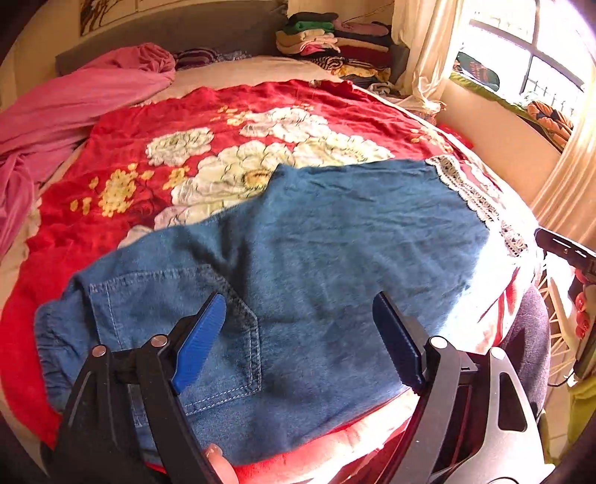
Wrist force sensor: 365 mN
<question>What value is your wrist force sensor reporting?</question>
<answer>My wrist force sensor is reporting 365 mN.</answer>
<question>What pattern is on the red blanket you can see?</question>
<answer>It has large cream and yellow flowers.</answer>
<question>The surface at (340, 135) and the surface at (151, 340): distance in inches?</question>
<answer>approx 15.0 in</answer>
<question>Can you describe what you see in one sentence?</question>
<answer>A blue denim garment is spread out on a bed over a red floral blanket, with gripper fingers in front of it and folded clothes stacked near a bright window.</answer>
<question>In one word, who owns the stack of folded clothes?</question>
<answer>Unknown</answer>
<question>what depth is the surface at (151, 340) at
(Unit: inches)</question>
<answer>That's 2.6 in.</answer>
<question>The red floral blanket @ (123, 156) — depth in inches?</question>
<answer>It's about 10.4 in away.</answer>
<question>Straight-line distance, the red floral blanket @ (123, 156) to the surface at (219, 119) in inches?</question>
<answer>It's about 7.4 in.</answer>
